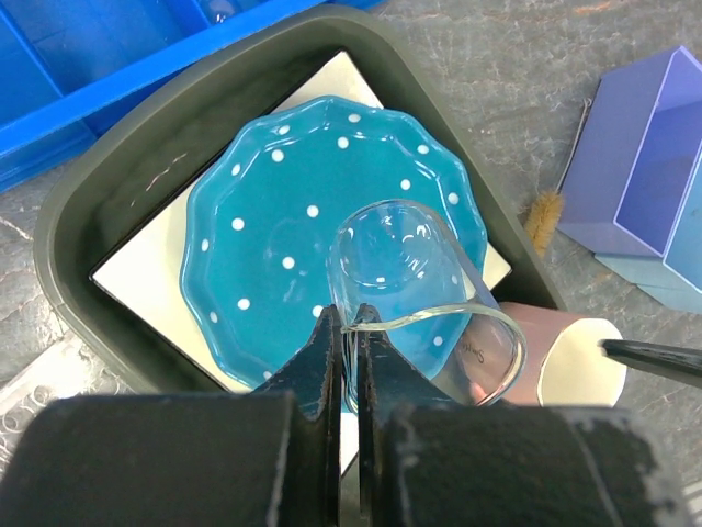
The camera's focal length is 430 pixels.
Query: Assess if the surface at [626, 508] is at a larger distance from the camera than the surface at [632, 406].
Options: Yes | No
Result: No
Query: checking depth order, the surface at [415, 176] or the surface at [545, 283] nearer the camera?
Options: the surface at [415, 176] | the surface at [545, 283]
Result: the surface at [415, 176]
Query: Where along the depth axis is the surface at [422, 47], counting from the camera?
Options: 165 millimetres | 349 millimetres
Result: 349 millimetres
